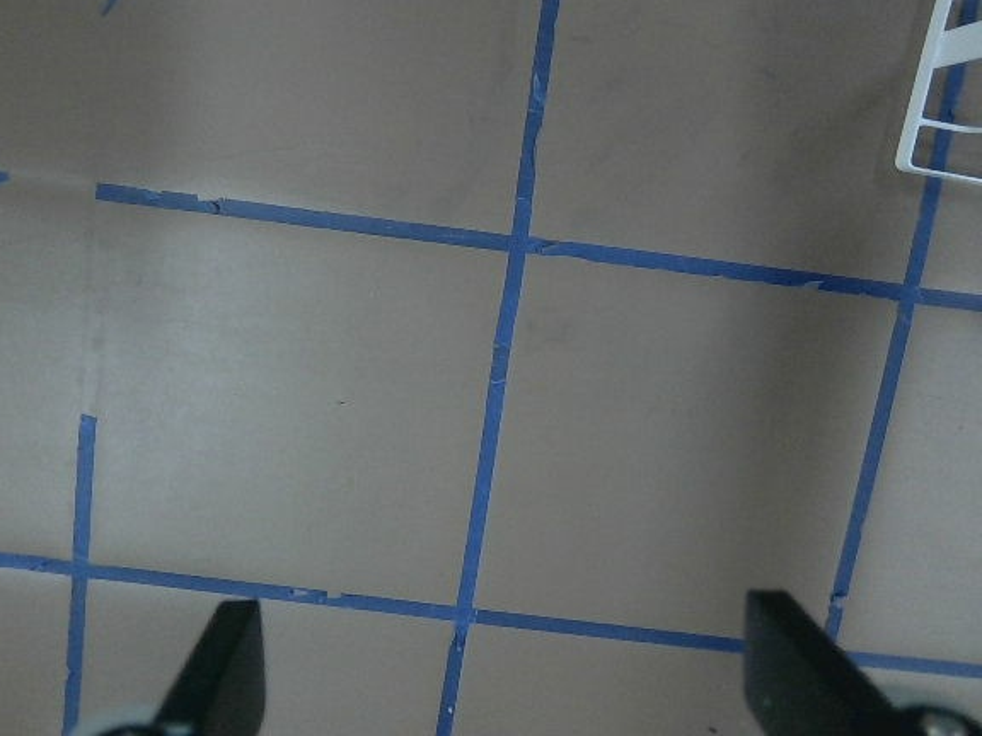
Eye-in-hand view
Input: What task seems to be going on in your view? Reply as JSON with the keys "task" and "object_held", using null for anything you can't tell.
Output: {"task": null, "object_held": null}
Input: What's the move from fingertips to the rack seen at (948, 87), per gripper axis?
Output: right 279 mm, up 162 mm, forward 313 mm
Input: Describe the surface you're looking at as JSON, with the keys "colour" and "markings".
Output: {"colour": "greyish brown", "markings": "a grid of blue tape lines"}
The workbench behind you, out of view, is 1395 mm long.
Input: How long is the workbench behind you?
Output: 1395 mm long
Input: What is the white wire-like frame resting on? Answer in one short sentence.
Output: The white frame is resting on the flat surface, over one of the blue tape lines.
